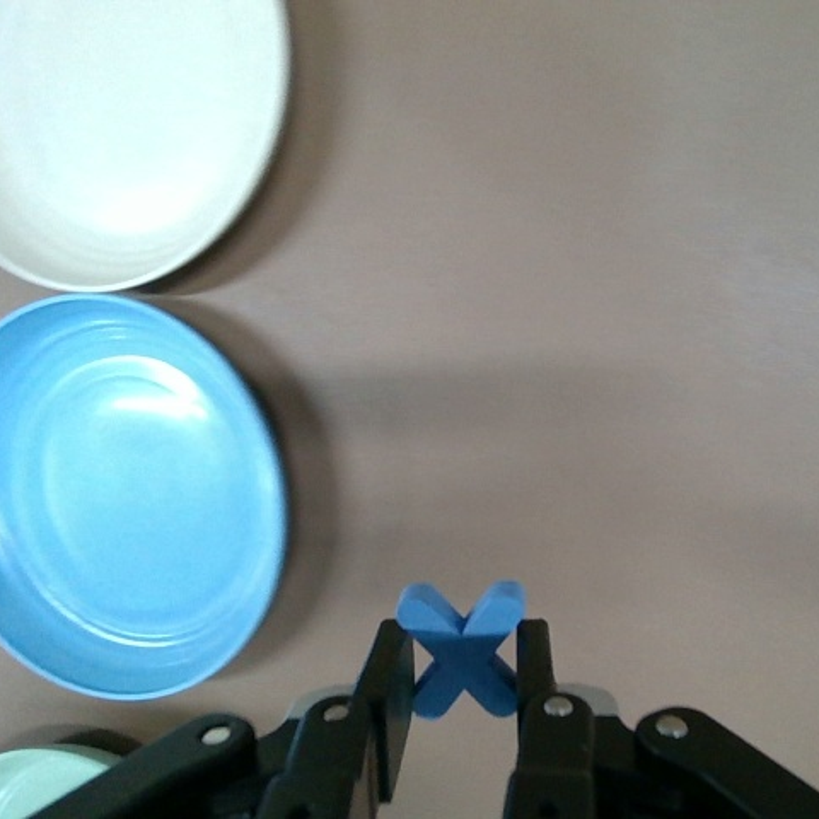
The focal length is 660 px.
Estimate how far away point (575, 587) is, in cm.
30.0
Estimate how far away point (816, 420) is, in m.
0.271
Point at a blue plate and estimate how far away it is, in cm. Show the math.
Position in the image: (121, 516)
Edges: (121, 299), (121, 698)
Apparent size = 698 − 299 = 399 px
Actual size ≈ 20.0 cm
Distance = focal length × actual size / apparent size = 660 × 20.0 / 399 = 33.1 cm
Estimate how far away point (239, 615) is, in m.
0.317
